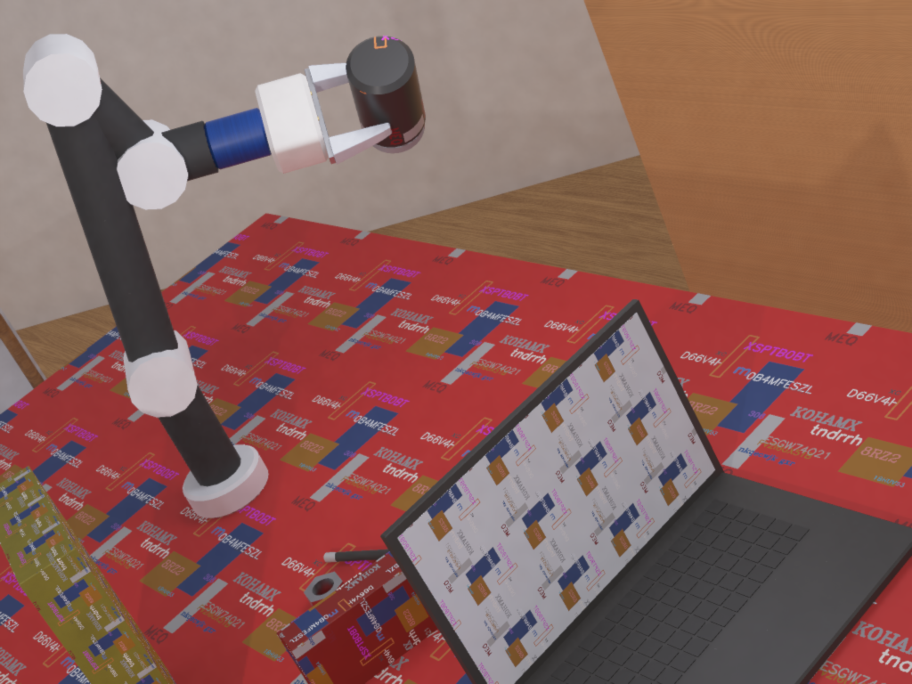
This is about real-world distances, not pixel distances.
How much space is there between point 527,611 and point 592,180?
3038 mm

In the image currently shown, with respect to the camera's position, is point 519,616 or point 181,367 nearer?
point 519,616

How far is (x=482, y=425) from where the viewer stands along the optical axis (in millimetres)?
1712

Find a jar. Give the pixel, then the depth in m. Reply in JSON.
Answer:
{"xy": [387, 91], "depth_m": 1.571}

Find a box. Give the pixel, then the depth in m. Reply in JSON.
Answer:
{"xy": [358, 627], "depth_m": 1.405}

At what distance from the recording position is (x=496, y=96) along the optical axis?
4.241 meters

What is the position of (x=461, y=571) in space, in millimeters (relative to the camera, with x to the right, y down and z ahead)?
(5, 197, 1280)

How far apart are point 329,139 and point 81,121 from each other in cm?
26.2

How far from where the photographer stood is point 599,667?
4.295 ft

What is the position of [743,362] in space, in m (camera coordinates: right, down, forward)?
(0.311, 0.023, 1.617)

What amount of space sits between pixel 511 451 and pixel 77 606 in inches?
15.64

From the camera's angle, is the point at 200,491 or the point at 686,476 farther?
the point at 200,491

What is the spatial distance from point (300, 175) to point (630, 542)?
10.592 feet

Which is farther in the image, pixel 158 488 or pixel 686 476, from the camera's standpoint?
pixel 158 488

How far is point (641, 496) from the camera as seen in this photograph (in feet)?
4.591

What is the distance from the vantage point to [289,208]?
455.8 centimetres

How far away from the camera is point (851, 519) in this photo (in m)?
1.339

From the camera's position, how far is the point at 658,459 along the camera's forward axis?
1409 mm

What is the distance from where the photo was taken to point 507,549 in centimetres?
130.8
